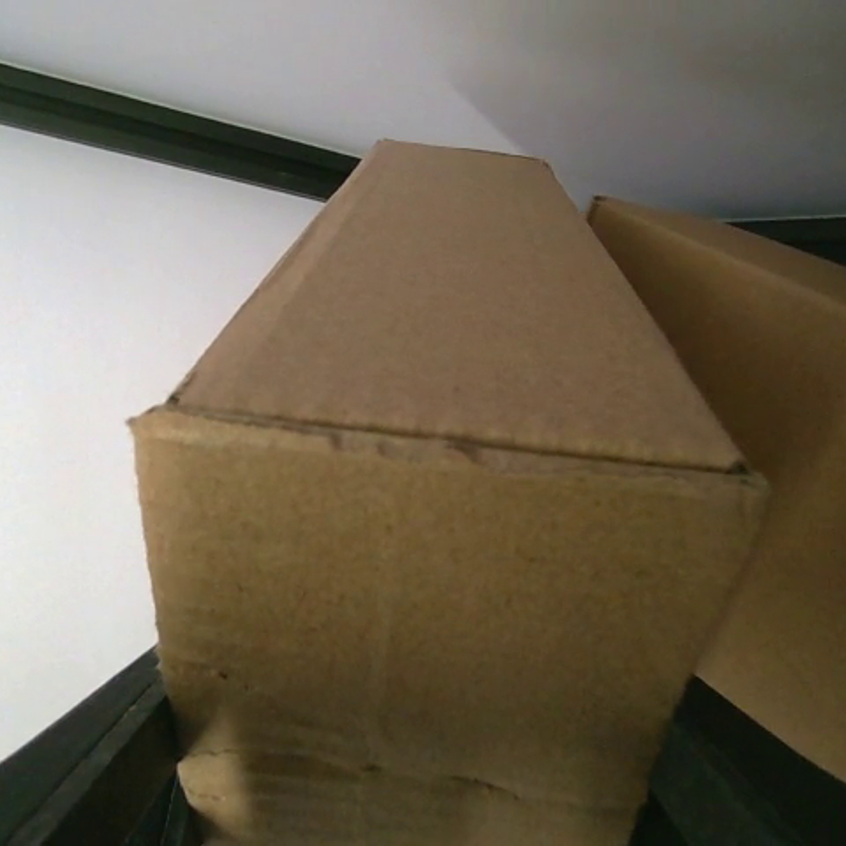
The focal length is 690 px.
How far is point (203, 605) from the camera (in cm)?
6.0
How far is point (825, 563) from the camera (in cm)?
11.5
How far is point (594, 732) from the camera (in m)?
0.06
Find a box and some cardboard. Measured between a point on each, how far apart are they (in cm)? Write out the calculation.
Box: at (452, 506), depth ~ 5.3 cm
Cardboard: at (827, 369), depth ~ 11.8 cm
Offset in the image plane ~ 7.3 cm
Depth offset = 11.8 - 5.3 = 6.5 cm
Distance = sqrt(offset in the image plane**2 + depth offset**2) = sqrt(7.3**2 + 6.5**2) = 9.8 cm
